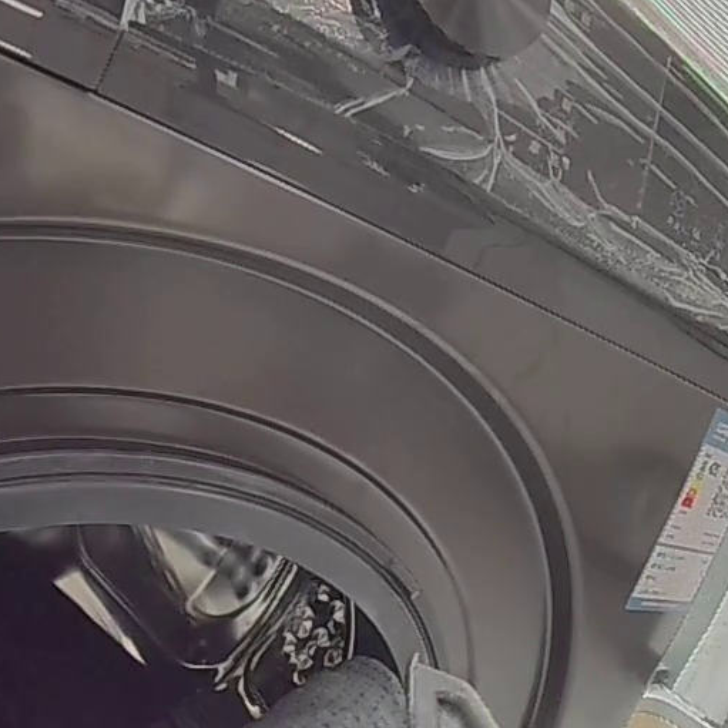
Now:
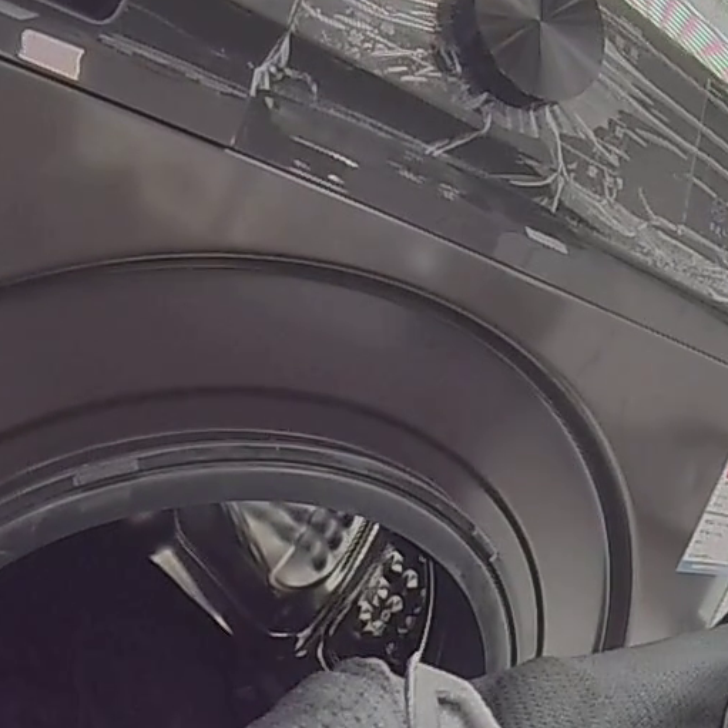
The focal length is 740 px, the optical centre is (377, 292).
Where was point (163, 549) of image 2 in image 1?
[68, 572]
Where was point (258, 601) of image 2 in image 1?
[173, 631]
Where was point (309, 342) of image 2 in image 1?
[192, 335]
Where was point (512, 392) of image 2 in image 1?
[437, 403]
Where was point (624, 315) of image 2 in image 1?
[569, 318]
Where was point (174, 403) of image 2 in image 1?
[27, 403]
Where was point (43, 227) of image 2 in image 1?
out of view
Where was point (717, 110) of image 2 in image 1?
[677, 92]
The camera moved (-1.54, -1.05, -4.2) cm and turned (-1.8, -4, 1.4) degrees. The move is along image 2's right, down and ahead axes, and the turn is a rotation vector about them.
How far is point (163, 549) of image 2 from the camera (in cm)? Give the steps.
Same point in image 1: (68, 572)
Lens distortion: too large to triangulate
Depth by eye ≈ 56.1 cm
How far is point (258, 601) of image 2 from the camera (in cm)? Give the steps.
Same point in image 1: (173, 631)
Lens distortion: too large to triangulate
Depth by eye ≈ 63.3 cm
